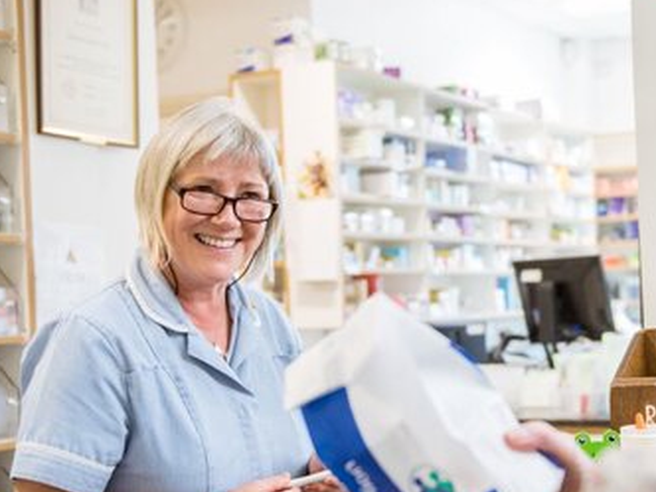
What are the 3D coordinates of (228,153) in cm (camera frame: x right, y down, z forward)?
(-18, -17, 214)

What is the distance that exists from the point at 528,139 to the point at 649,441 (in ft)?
27.8

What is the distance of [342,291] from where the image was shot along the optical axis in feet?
22.6

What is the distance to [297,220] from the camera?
696 cm

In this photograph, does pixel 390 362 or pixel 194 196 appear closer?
pixel 390 362

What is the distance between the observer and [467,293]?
29.9 ft

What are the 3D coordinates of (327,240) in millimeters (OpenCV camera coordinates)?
(-2, -35, 6884)

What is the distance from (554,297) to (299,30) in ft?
8.54

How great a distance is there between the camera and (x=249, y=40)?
774cm

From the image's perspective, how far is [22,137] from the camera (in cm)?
421

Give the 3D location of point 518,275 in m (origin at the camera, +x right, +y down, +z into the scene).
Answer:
(0.94, 0.15, 5.49)

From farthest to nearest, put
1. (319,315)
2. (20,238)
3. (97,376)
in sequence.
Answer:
(319,315), (20,238), (97,376)

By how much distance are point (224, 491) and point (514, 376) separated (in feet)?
6.37

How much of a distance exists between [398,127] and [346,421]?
22.0 ft

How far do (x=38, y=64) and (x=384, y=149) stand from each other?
137 inches

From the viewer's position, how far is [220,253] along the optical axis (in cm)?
214

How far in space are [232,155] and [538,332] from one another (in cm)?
355

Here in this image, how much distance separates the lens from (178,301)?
2.12 metres

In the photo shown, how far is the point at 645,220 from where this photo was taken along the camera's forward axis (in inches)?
109

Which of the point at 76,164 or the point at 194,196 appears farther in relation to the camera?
the point at 76,164

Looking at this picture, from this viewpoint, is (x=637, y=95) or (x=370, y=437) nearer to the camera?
(x=370, y=437)

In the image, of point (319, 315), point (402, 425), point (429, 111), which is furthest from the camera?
point (429, 111)

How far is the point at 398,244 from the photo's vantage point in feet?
26.1
